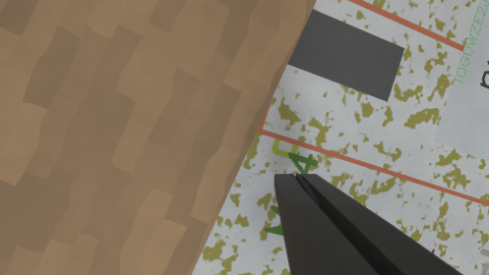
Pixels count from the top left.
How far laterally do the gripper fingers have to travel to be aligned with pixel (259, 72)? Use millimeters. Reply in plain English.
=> Centering the tool tip on pixel (259, 72) calls for a sideways translation of 16 millimetres left.
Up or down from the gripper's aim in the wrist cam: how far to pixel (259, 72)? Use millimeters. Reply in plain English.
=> In the wrist camera image, the vertical offset of pixel (259, 72) from the gripper's pointing line is 45 millimetres up.
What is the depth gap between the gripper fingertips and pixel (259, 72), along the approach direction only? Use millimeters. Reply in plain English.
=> The along-axis distance from the fingertips to pixel (259, 72) works out to 8 millimetres.
